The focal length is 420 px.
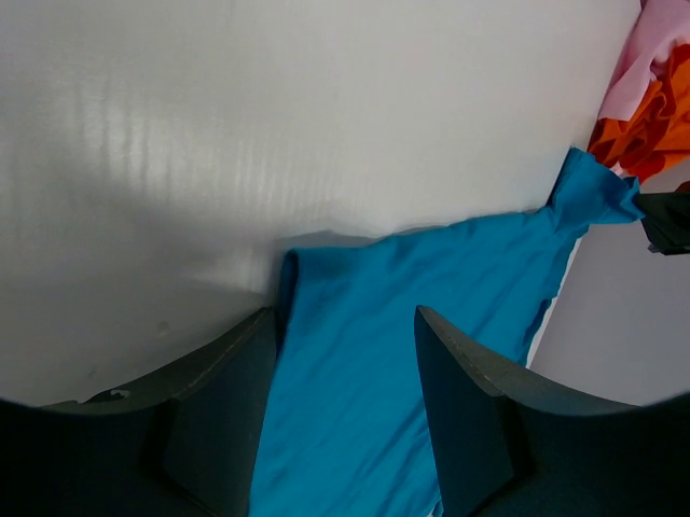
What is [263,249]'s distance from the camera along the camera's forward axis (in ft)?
0.44

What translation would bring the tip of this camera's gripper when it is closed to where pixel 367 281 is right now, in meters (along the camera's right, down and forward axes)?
(0.010, -0.010, 0.041)

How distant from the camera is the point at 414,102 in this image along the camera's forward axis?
0.17 metres

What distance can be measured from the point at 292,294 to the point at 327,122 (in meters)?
0.06

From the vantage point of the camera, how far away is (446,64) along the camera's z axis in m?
0.18

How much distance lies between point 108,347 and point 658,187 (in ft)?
3.05

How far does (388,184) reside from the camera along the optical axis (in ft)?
0.58

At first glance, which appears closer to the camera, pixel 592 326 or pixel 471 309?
pixel 471 309

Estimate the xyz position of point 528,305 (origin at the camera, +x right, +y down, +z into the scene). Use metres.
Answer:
(0.236, 0.052, 0.550)

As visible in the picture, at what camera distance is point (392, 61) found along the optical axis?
0.15 m

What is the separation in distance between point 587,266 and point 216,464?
923mm

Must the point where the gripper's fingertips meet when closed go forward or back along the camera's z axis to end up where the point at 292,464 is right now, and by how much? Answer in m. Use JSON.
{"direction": "forward", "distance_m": 0.051}

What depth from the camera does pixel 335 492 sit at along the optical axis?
0.26 metres

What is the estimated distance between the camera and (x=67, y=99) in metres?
0.08

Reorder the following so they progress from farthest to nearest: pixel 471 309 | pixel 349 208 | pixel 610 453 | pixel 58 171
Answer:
pixel 471 309 > pixel 349 208 > pixel 58 171 > pixel 610 453

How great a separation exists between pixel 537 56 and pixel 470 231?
111 mm

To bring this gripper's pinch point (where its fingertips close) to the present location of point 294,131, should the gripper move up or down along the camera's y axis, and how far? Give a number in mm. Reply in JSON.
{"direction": "up", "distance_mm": 57}

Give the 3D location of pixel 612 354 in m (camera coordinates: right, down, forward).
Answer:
(0.537, 0.182, 0.850)

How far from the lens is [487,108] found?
0.737ft

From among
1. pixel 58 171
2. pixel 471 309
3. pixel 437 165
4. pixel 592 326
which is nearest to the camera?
pixel 58 171

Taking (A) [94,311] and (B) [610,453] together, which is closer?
(B) [610,453]

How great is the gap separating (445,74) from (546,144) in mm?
196

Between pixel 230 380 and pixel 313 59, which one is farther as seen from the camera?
pixel 313 59

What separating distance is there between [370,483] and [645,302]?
75.0 cm

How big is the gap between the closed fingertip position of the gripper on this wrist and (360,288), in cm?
4.0

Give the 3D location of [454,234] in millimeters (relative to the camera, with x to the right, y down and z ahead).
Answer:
(63, -18, 250)

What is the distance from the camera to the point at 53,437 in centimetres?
4.4
